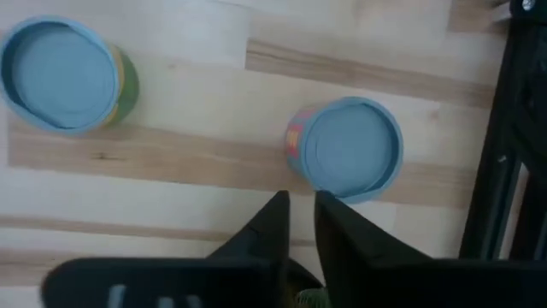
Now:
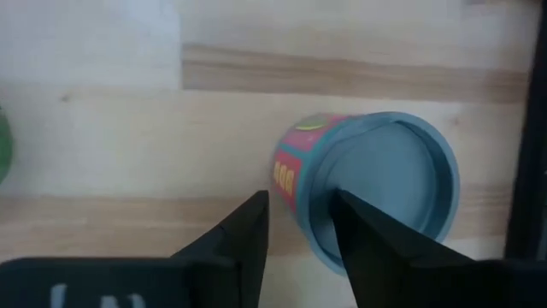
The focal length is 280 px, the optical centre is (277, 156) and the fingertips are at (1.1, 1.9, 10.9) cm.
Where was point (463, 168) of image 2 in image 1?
[439, 152]
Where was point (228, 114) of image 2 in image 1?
[270, 89]
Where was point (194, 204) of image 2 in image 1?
[237, 146]
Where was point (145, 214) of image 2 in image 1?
[207, 148]
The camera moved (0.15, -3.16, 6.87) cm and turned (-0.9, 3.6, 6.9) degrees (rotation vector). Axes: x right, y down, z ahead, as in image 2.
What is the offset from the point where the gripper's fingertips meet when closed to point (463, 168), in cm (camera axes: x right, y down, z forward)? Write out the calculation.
In image 1: (439, 152)
Lens distortion: small
With the camera's turn undone = (439, 152) rotated by (0.9, -3.6, -6.9) degrees = (415, 130)
Shift in x = 415 − 463 = -48 px
Pixels from centre = 415 − 277 = 138 px
Depth = (focal length × move right − pixels from centre × move ahead) / shift = (280 × 0.15 − 138 × 6.87) / (-48) = (42 − 948.06) / (-48) = -906.06 / (-48) = 18.9 cm
Right of the camera ≈ 12.7 cm
Down from the camera ≈ 0.9 cm
Offset = (right, down, depth) − fingertips = (12.7, 0.9, 18.9) − (1.1, 1.9, 10.9) = (11.6, -1.0, 8.0) cm
Between the fingers? no
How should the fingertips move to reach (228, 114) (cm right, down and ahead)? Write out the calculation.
In image 1: (270, 89)
Lens distortion: small
With the camera's turn undone = (270, 89) rotated by (0.9, -3.6, -6.9) degrees = (244, 86)
Shift in y = 86 − 114 = -28 px
Pixels from centre = 86 − 156 = -70 px
Depth = (focal length × move down − pixels from centre × move ahead) / shift = (280 × (-3.16) − (-70) × 6.87) / (-28) = (-884.8 − (-480.9)) / (-28) = -403.9 / (-28) = 14.4 cm
Right of the camera = (x − centre x) × depth / focal length = (228 − 277) × 14.4 / 280 = -2.5 cm
Down from the camera = (y − centre y) × depth / focal length = (114 − 156) × 14.4 / 280 = -2.2 cm
Offset = (right, down, depth) − fingertips = (-2.5, -2.2, 14.4) − (1.1, 1.9, 10.9) = (-3.6, -4.1, 3.5) cm
Between the fingers? no
